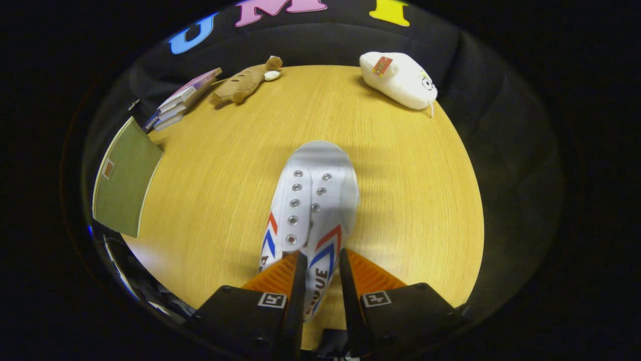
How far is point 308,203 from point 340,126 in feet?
0.566

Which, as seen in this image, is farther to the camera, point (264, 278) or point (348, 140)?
point (348, 140)

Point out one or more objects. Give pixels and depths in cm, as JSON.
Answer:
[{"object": "white canvas shoe", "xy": [311, 210], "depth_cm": 14.1}]

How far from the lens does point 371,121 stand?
0.255 metres

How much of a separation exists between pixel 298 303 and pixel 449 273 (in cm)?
19.1

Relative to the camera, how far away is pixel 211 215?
18.8cm

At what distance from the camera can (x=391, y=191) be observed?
19.3cm

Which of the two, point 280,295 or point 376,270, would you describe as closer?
point 280,295

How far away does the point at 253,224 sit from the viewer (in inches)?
7.12

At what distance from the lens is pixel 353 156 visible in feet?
0.722

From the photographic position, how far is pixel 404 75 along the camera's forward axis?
20.3cm

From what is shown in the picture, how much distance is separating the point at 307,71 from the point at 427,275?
629 mm

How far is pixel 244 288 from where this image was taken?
0.074 meters

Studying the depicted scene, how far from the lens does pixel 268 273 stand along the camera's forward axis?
0.097 meters

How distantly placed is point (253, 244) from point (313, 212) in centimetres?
9.5

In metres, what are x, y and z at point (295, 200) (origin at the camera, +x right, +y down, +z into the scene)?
(-0.027, 0.014, 0.146)

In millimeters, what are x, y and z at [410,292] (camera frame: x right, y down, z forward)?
(46, 65, 62)

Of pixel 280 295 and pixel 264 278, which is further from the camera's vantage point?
pixel 264 278
